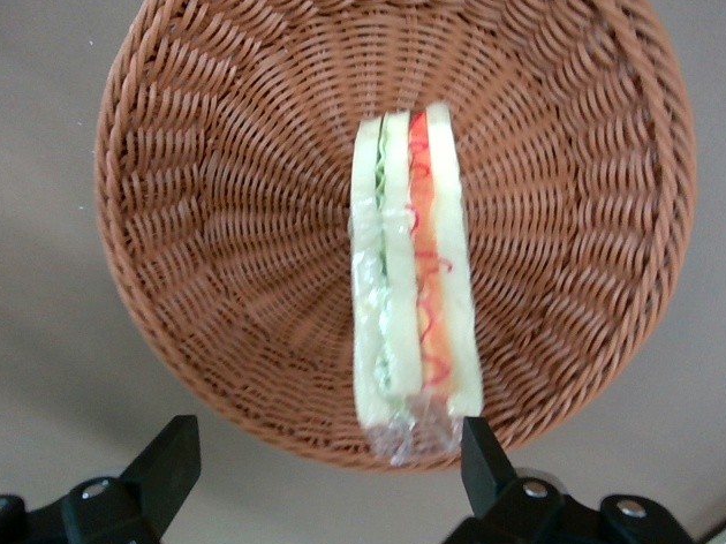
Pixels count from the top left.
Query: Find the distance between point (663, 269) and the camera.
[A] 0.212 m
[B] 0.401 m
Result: A
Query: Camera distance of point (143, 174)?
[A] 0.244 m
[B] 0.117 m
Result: A
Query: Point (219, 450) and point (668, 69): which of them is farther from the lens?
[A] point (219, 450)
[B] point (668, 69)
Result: A
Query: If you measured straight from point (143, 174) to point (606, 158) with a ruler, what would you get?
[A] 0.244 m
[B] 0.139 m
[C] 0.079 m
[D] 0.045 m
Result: A
